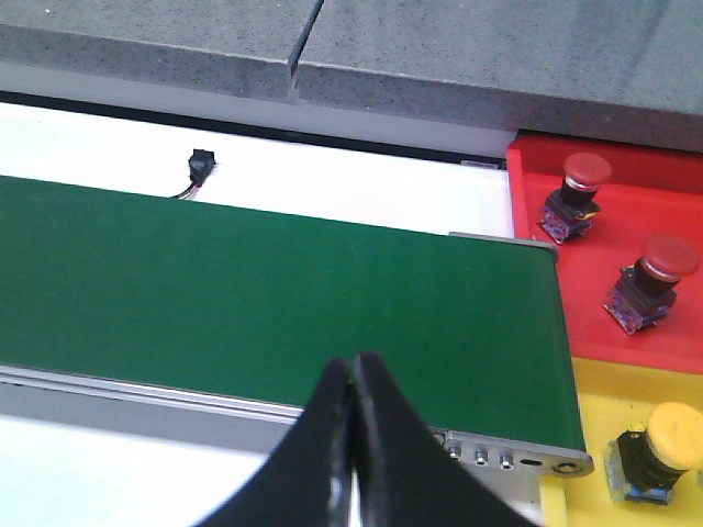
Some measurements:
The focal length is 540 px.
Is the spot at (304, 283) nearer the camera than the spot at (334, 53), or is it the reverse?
the spot at (304, 283)

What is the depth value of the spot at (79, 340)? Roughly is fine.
about 0.32m

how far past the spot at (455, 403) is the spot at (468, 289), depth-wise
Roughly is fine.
about 0.06m

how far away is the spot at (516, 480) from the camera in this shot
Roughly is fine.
about 0.33m

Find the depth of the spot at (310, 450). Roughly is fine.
about 0.08m

